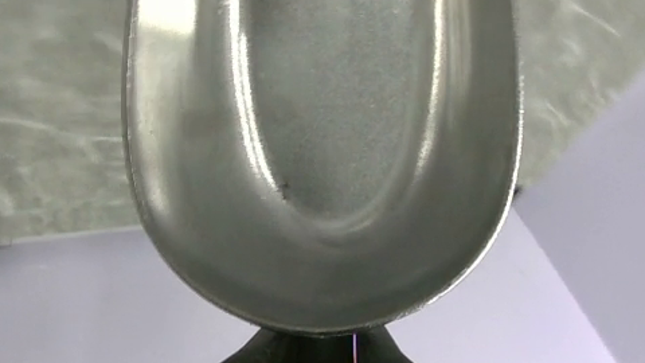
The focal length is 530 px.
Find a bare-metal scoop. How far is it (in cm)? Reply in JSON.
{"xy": [323, 108], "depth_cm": 12.5}
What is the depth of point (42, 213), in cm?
39.7
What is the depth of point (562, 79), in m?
0.54
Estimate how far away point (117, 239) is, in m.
0.50
